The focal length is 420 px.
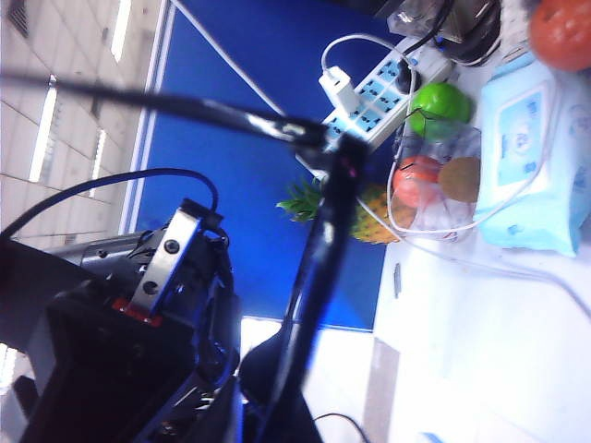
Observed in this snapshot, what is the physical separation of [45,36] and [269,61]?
4503 mm

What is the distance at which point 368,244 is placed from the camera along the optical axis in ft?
2.519

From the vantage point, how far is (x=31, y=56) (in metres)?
3.918

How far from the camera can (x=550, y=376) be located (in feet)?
1.342

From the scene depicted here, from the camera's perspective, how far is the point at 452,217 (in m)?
0.543

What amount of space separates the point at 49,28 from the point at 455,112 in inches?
192.69

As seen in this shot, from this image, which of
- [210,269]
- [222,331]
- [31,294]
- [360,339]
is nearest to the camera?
[31,294]

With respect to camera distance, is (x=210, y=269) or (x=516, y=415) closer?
(x=210, y=269)

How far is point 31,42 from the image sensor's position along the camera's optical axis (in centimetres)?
389.2

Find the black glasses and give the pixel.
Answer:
(324, 221)

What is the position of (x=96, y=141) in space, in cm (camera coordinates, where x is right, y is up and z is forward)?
(-276.3, 106.2, 570.9)

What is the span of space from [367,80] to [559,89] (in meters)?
0.347

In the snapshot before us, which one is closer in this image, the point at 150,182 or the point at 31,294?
the point at 31,294

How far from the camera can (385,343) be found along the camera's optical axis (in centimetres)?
72.5

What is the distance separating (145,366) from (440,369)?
505 millimetres

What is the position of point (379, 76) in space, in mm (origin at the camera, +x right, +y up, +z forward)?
(131, 238, 694)

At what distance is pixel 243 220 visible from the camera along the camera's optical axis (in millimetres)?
708

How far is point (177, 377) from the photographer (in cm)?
16.8
